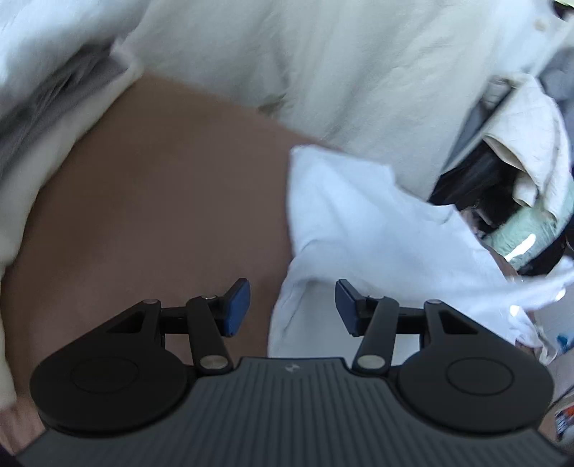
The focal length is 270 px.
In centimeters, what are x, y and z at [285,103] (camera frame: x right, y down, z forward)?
(-1.1, -27.2, 51.1)

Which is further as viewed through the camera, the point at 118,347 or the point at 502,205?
the point at 502,205

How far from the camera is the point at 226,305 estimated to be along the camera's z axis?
110 millimetres

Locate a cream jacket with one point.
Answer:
(531,137)

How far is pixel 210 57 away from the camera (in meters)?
0.45

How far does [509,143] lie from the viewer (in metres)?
0.55

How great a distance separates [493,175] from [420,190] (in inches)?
14.31

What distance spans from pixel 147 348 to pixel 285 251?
0.616 ft

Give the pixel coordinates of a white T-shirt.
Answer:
(377, 230)

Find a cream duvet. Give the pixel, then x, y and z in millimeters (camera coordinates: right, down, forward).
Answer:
(323, 72), at (66, -324, 463)

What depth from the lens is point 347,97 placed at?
1.647ft

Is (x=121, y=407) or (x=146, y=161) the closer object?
(x=121, y=407)

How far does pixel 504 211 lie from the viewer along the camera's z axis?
83.2 centimetres

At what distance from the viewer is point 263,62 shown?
1.505 ft

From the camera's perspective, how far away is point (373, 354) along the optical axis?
0.07m

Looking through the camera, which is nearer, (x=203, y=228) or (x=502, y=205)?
(x=203, y=228)

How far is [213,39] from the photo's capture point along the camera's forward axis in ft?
1.39

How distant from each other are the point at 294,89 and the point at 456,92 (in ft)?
1.35

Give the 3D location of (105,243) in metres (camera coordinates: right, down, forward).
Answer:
(-0.148, 0.007, 0.176)

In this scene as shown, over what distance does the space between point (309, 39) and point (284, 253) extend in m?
0.44
